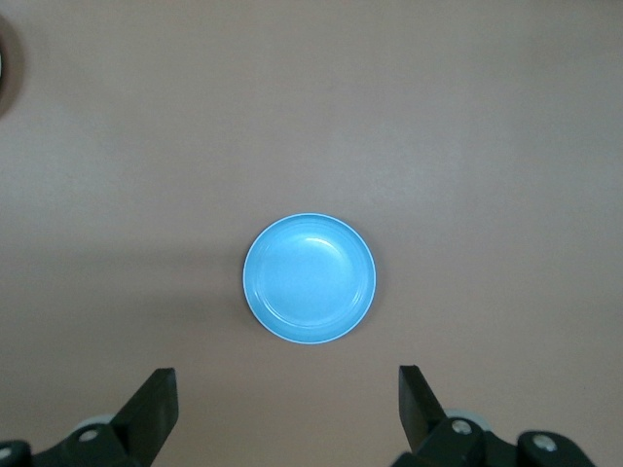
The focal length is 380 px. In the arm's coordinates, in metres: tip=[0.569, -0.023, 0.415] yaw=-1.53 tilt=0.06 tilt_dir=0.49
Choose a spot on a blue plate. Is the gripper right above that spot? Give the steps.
Blue plate: at (310, 274)
Spot straight below the gripper: (311, 258)
Offset right in the picture ≈ -0.003 m
Offset up in the picture ≈ -0.026 m
Picture right, in the arm's axes = (cos(yaw), sin(yaw)) = (cos(-1.53), sin(-1.53)) = (0.041, -0.999)
Picture up, in the arm's axes = (-sin(yaw), cos(yaw)) = (0.999, 0.041)
Move = offset right * picture right + offset up * picture up = -0.003 * (0.041, -0.999) + (-0.026) * (0.999, 0.041) = (-0.026, 0.002) m
Goal = tip + move = (0.569, -0.023) + (-0.026, 0.002) = (0.543, -0.021) m
Length of the move = sqrt((-0.026)^2 + 0.002^2) = 0.026 m
Lined up (within 0.02 m)? 0.026 >= 0.02, so no
